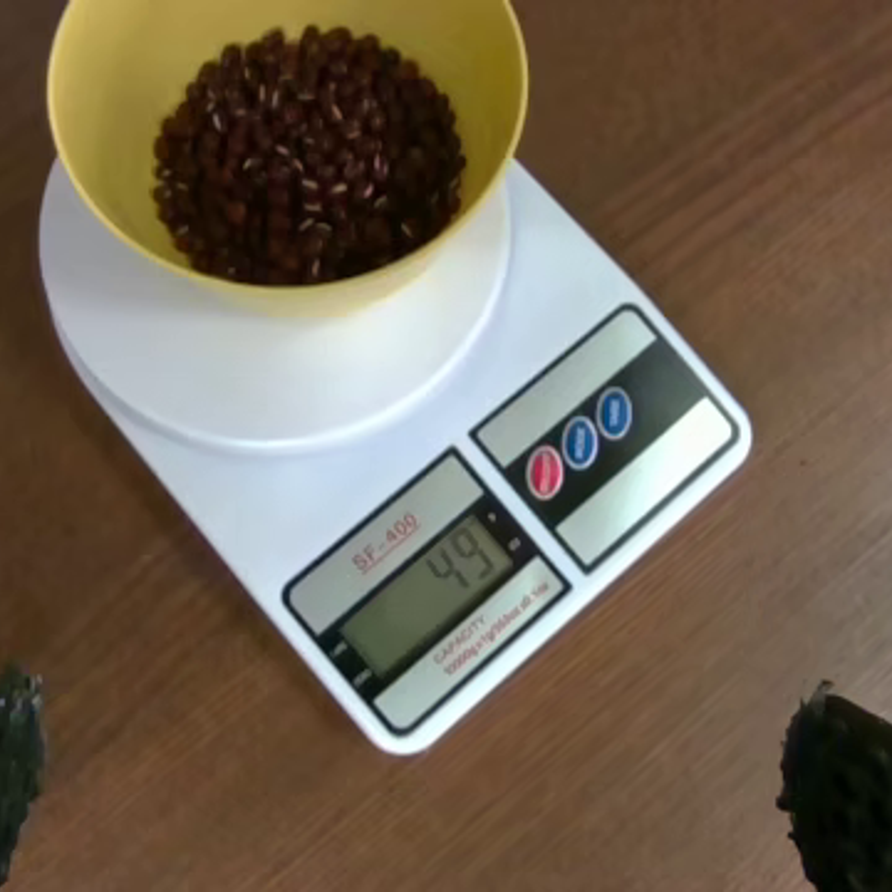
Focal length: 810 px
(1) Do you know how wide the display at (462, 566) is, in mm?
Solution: 19 millimeters or so.
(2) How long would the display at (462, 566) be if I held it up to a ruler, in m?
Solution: Maybe 0.051 meters.
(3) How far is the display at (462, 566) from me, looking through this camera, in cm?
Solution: Somewhere near 23.9 centimeters.
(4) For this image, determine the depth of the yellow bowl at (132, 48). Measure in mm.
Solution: It's 219 millimeters away.
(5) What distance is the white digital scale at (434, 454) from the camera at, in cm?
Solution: It's 24.3 centimeters away.
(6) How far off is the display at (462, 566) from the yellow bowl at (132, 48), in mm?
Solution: About 172 millimeters.
